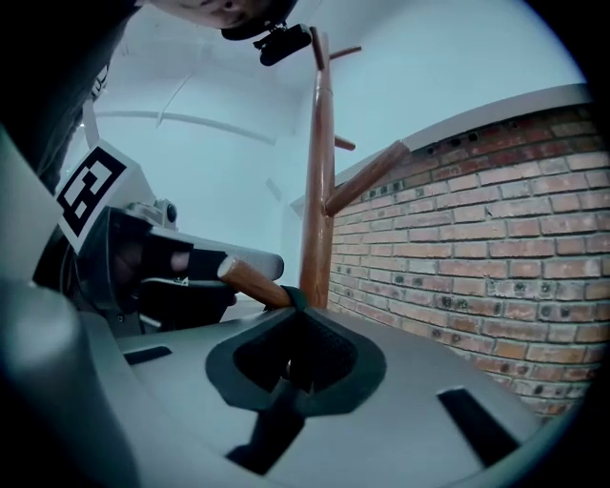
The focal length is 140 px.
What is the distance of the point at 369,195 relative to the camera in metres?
0.71

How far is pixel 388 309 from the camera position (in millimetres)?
534

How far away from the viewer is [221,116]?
3.567 feet

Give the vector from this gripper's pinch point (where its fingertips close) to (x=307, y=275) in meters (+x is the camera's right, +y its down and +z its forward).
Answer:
(0.012, -0.019, 0.026)

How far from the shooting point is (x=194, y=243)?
76mm

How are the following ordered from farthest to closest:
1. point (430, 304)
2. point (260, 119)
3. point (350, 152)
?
1. point (260, 119)
2. point (350, 152)
3. point (430, 304)

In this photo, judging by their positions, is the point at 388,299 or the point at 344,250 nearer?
the point at 388,299

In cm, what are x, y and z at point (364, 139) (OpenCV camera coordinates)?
(30.6, -48.8, 58.7)

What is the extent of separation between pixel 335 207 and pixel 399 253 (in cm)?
55.9

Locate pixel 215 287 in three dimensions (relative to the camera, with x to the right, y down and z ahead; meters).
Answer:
(-0.057, 0.032, 0.085)

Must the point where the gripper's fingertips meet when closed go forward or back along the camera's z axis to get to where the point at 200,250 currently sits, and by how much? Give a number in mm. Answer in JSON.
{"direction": "back", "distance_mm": 28}

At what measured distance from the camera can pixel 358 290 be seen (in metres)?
0.69

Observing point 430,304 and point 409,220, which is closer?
point 430,304

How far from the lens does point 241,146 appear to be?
1.22m

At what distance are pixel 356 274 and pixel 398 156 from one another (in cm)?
70.6

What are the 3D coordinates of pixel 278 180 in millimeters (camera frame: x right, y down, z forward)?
(-232, -600, 1392)

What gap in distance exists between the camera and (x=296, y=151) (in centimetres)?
132.9

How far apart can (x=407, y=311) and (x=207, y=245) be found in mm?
672

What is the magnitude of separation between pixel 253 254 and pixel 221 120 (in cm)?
174.4

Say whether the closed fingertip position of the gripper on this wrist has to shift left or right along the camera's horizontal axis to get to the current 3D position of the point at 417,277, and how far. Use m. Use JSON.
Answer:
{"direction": "right", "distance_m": 0.450}

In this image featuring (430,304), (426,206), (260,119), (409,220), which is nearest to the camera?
(430,304)

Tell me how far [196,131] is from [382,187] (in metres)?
1.65

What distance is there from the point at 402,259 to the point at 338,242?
41.5cm

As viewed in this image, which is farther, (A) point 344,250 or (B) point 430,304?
(A) point 344,250

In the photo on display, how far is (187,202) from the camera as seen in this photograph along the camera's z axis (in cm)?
99.8

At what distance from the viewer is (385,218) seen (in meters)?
0.62

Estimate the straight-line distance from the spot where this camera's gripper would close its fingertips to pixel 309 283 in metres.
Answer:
0.03
